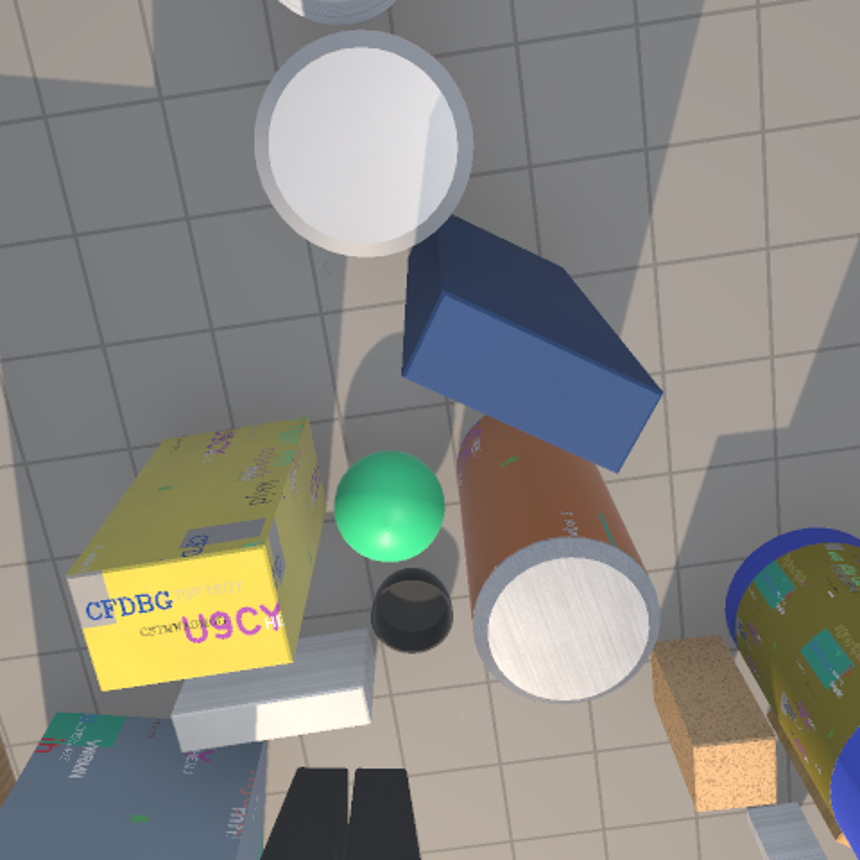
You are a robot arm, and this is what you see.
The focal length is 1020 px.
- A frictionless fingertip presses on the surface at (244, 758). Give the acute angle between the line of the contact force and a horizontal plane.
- 0°
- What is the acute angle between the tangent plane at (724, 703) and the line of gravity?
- 0°
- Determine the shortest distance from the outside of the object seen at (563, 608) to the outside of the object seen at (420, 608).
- 3.2 cm
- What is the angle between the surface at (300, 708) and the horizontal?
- 1°
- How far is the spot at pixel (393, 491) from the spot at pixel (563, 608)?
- 10.8 cm
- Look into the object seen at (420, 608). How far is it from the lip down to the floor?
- 1.3 cm
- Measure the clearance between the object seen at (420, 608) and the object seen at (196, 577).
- 3.8 cm
